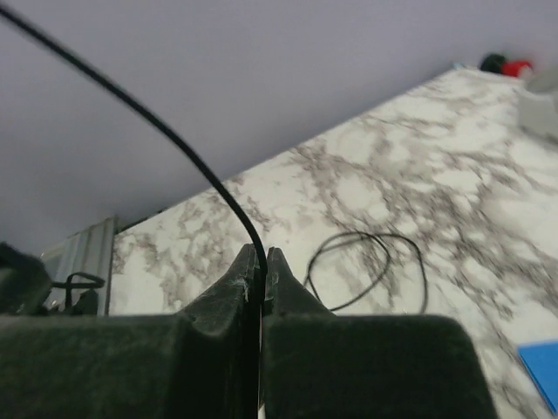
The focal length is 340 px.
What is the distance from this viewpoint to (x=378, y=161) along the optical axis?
0.49 m

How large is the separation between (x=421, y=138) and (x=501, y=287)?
0.28m

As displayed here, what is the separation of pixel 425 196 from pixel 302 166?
0.21 metres

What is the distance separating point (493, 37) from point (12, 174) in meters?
0.85

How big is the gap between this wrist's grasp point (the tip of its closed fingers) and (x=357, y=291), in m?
0.21

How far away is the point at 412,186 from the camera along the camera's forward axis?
42.9cm

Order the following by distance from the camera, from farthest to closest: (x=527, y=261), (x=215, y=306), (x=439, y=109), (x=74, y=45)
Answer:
(x=439, y=109)
(x=74, y=45)
(x=527, y=261)
(x=215, y=306)

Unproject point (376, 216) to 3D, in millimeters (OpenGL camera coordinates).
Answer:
(113, -5, -409)

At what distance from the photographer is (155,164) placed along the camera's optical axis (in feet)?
1.98

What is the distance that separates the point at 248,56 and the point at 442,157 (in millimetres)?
347

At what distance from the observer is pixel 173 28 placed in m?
0.51

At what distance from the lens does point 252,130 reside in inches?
24.80

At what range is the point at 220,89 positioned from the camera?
0.58 metres

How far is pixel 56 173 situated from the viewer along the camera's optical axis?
1.829 feet

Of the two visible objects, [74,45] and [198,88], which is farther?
[198,88]

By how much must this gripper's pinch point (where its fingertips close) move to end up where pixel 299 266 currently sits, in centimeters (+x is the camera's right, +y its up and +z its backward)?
(2.6, -4.2, -23.5)

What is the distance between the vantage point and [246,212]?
1.646 ft

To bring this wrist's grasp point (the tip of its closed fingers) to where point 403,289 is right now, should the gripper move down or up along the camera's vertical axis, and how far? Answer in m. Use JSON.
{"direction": "down", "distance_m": 0.053}

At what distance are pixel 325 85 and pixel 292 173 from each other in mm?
208

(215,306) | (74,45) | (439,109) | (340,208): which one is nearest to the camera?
(215,306)

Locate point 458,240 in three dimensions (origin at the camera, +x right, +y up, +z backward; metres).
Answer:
(0.178, -0.029, -0.342)

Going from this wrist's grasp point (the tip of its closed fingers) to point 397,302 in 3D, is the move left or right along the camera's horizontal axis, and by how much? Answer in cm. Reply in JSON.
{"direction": "right", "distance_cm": 11.1}

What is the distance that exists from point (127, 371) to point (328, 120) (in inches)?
26.69

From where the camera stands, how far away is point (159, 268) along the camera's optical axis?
464 mm

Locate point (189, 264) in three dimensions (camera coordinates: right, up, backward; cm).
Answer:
(-12.1, -7.0, -45.0)

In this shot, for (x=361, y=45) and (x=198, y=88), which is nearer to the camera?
(x=198, y=88)

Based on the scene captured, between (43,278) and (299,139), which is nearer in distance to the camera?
(43,278)
